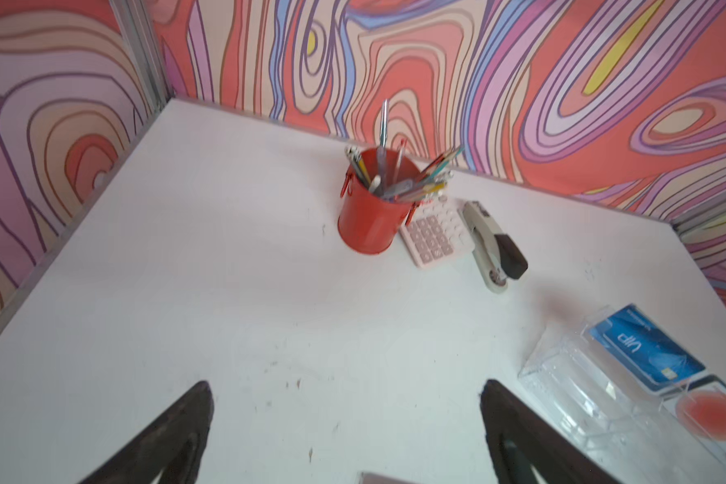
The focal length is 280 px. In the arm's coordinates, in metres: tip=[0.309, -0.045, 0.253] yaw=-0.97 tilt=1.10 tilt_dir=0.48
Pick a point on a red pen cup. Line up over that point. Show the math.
Red pen cup: pixel (370, 221)
Where the gripper would land: (289, 436)
Gap right in the picture ≈ 0.074 m
Gap up in the picture ≈ 0.216 m
Picture right, in the arm's axes = (cos(yaw), sin(yaw)) = (cos(-0.97), sin(-0.97)) = (0.565, -0.825)
Picture up, in the arm's axes = (-sin(yaw), cos(yaw)) = (0.825, 0.565)
Move = gap right · picture right + gap up · picture up = 0.074 · (0.565, -0.825) + 0.216 · (0.825, 0.565) = (0.220, 0.061) m
Goal = tip + move = (0.309, -0.045) + (0.220, 0.061) = (0.529, 0.016) m
Distance to move = √(0.220² + 0.061²) = 0.228 m
Lined up to begin with (within 0.02 m)? 0.228 ≥ 0.02, so no
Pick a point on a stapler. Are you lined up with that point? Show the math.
Stapler: pixel (494, 247)
Where the gripper would land: (289, 436)
Gap right in the picture ≈ 0.285 m
Gap up in the picture ≈ 0.227 m
Picture right, in the arm's axes = (cos(yaw), sin(yaw)) = (cos(-0.97), sin(-0.97)) = (0.565, -0.825)
Picture up, in the arm's axes = (-sin(yaw), cos(yaw)) = (0.825, 0.565)
Move = gap right · picture right + gap up · picture up = 0.285 · (0.565, -0.825) + 0.227 · (0.825, 0.565) = (0.348, -0.107) m
Goal = tip + move = (0.309, -0.045) + (0.348, -0.107) = (0.657, -0.152) m
Distance to move = √(0.348² + (-0.107)²) = 0.364 m
Lined up (within 0.02 m)? 0.364 ≥ 0.02, so no
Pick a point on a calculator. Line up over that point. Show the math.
Calculator: pixel (435, 234)
Where the gripper would land: (289, 436)
Gap right in the picture ≈ 0.202 m
Gap up in the picture ≈ 0.252 m
Picture right, in the arm's axes = (cos(yaw), sin(yaw)) = (cos(-0.97), sin(-0.97)) = (0.565, -0.825)
Picture up, in the arm's axes = (-sin(yaw), cos(yaw)) = (0.825, 0.565)
Move = gap right · picture right + gap up · picture up = 0.202 · (0.565, -0.825) + 0.252 · (0.825, 0.565) = (0.322, -0.024) m
Goal = tip + move = (0.309, -0.045) + (0.322, -0.024) = (0.631, -0.069) m
Distance to move = √(0.322² + (-0.024)²) = 0.323 m
Lined up to begin with (within 0.02 m)? 0.323 ≥ 0.02, so no
